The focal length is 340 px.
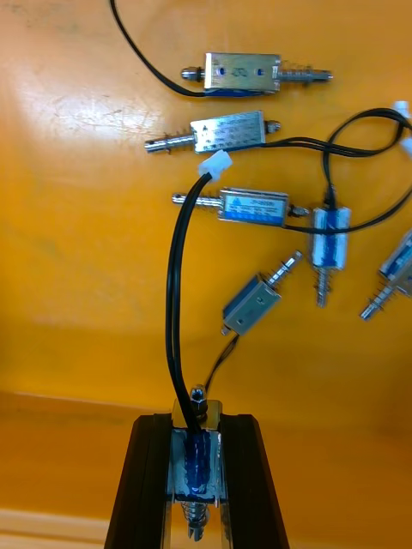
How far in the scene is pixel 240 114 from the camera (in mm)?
141

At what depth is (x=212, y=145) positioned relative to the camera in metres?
0.149

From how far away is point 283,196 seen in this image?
0.477ft

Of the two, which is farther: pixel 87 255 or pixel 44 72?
pixel 87 255

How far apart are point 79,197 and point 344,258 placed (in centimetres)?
13.7

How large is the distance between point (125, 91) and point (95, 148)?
0.096 ft

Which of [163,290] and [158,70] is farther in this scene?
[163,290]

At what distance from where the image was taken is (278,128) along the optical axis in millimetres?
150

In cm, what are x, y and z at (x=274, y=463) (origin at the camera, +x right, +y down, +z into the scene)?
(4.2, 10.9, 18.5)

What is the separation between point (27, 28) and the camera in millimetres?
144

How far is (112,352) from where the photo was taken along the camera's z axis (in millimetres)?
198

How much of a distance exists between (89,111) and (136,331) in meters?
0.116

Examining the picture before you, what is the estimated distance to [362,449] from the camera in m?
0.198

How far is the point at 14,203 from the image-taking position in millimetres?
170

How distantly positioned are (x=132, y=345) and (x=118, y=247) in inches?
2.32

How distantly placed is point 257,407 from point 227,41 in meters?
0.195

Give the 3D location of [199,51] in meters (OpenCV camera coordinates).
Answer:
(0.001, -0.093, 0.145)

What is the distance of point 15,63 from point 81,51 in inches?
1.20

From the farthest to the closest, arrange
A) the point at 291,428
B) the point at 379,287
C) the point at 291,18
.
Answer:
the point at 291,428
the point at 379,287
the point at 291,18

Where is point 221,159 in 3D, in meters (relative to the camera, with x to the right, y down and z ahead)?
(0.010, -0.047, 0.149)

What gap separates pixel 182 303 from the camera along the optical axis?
18.7cm

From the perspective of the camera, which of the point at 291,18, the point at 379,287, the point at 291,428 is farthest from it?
the point at 291,428

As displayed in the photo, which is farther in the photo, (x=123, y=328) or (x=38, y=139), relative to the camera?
(x=123, y=328)
